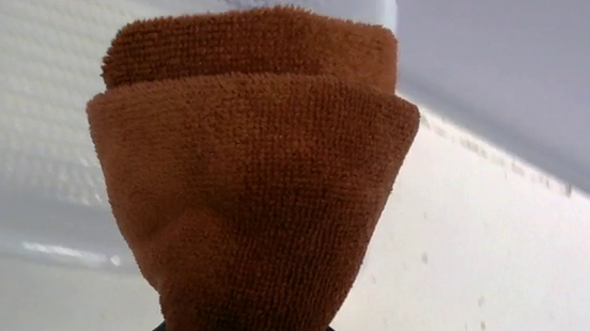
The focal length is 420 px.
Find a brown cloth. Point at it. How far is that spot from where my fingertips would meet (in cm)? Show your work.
Where the fingertips would meet: at (249, 293), depth ≈ 14.8 cm
Brown cloth: at (252, 132), depth ≈ 7.8 cm
Forward = object depth − fingertip depth = 7.8 − 14.8 = -7.0 cm
Right of the fingertips ≈ 0.4 cm
Down from the fingertips ≈ -4.2 cm
Straight-line distance = √(forward² + right² + down²) = √((-7.0)² + 0.4² + (-4.2)²) = 8.2 cm
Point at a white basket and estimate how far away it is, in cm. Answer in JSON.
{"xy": [17, 34], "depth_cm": 33.4}
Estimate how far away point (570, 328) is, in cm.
50.9
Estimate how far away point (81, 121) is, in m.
0.345
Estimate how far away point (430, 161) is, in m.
0.458
